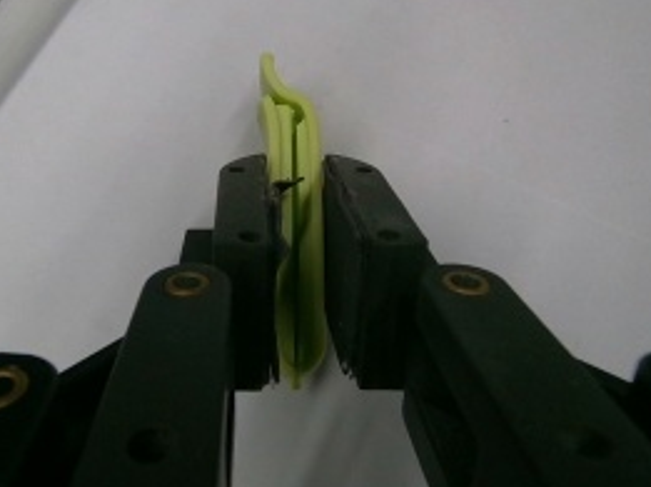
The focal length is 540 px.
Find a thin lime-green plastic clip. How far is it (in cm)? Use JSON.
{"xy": [288, 108], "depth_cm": 9.9}
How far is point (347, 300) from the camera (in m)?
0.08
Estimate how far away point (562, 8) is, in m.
0.13
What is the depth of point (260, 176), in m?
0.09
